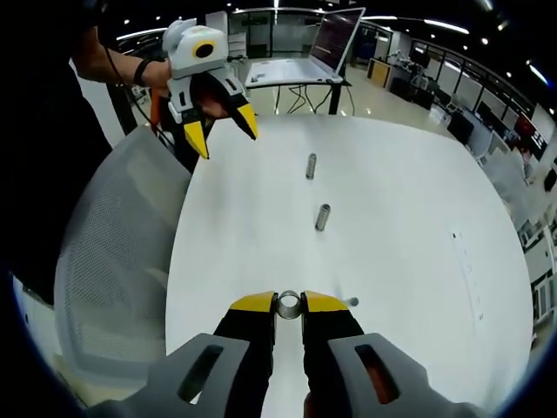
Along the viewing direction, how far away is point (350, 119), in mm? I'd estimate 543 mm.
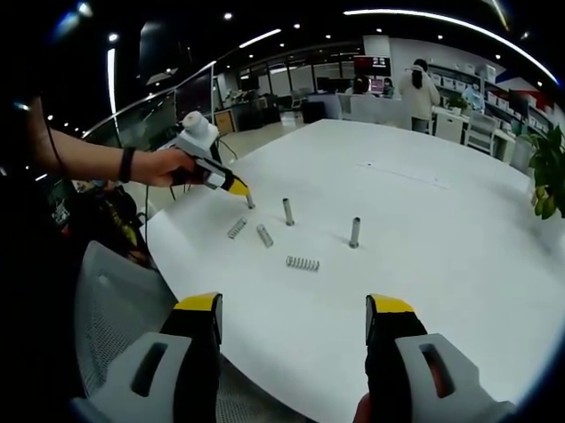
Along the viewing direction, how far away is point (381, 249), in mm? I'd estimate 282 mm.
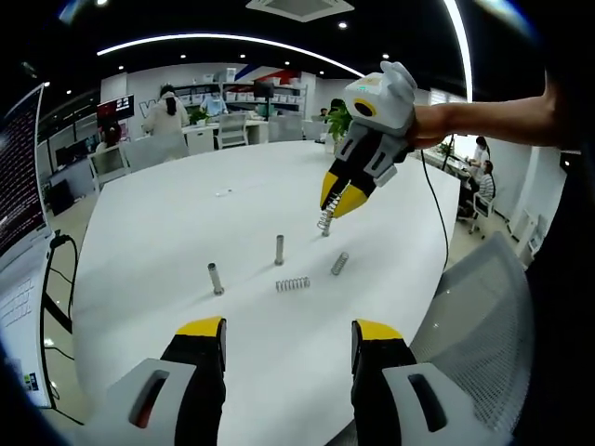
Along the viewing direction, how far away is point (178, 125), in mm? I'd estimate 1901 mm.
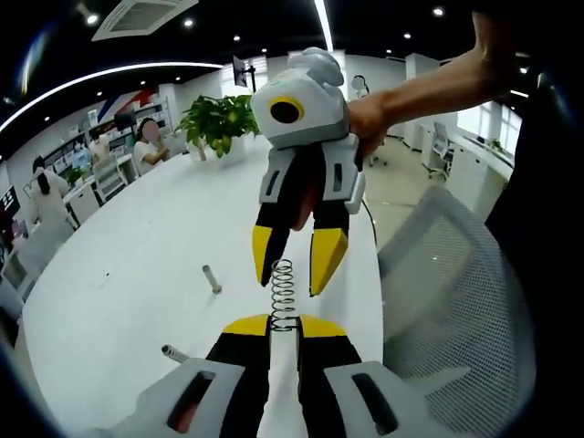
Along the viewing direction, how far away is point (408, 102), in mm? I'd estimate 165 mm.
